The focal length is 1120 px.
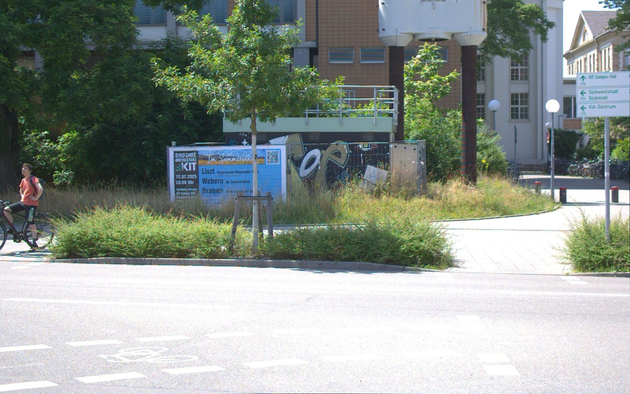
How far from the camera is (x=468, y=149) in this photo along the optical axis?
134 ft

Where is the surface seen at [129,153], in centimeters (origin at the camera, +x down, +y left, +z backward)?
(-137, 639, -3919)

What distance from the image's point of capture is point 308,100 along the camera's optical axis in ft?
68.8

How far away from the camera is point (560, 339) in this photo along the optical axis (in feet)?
36.9

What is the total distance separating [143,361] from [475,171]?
28.3m

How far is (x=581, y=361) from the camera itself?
9.81 meters

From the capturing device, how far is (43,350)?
10.3 m

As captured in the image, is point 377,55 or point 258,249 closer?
point 258,249

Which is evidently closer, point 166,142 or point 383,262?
point 383,262

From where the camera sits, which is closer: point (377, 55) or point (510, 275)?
point (510, 275)

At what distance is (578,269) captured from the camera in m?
19.5

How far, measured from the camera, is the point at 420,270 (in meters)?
19.3

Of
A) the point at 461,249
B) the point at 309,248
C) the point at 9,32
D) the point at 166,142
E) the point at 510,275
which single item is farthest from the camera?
the point at 166,142

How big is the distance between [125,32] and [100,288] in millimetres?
17253

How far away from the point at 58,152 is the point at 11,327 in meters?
31.6

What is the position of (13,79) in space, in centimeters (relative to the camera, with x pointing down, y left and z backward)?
(-316, 842, -3166)

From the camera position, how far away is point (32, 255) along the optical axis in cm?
2276

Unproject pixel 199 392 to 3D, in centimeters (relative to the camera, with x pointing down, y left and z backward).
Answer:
(148, 85, -843)

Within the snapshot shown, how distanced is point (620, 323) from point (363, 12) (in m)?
46.9

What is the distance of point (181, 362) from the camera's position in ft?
32.0

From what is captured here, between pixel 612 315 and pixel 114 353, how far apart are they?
20.2ft

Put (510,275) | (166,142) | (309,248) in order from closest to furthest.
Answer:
(510,275)
(309,248)
(166,142)

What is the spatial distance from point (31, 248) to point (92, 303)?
10.4 meters
